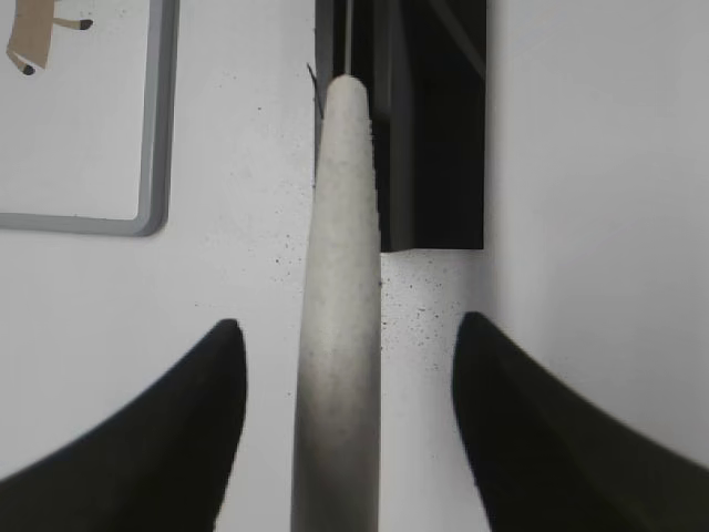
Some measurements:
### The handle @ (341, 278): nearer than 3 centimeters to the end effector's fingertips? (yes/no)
yes

